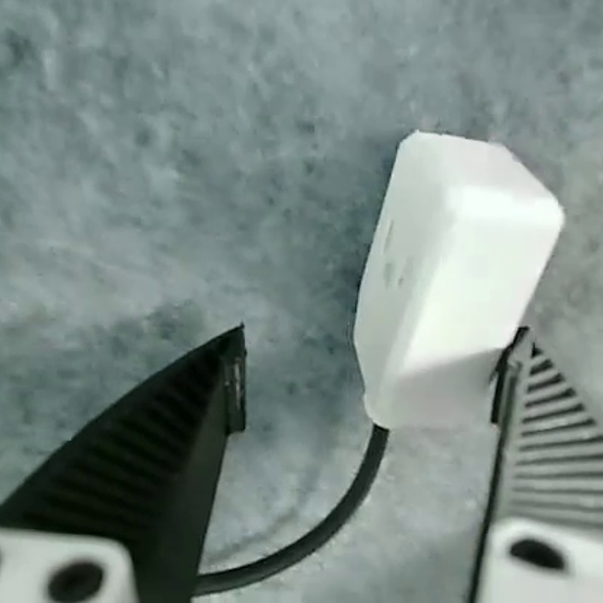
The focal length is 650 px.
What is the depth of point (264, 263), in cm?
13.0
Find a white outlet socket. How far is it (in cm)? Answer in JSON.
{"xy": [454, 270], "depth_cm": 10.2}
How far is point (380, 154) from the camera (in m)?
0.12
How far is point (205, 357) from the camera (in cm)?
11.7
